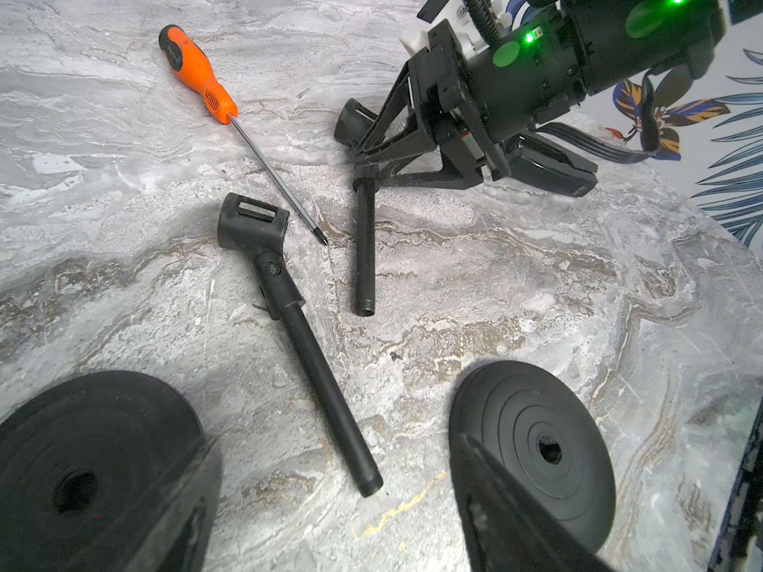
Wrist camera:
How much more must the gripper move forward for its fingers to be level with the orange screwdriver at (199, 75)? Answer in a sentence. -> The forward distance from the fingertips along the gripper's pointing direction to the orange screwdriver at (199, 75) is 277 mm.
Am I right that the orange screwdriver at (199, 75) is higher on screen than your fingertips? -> Yes.
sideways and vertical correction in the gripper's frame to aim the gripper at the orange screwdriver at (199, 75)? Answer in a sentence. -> To center the orange screwdriver at (199, 75) on the tool axis, the gripper moves 127 mm left and 105 mm up.
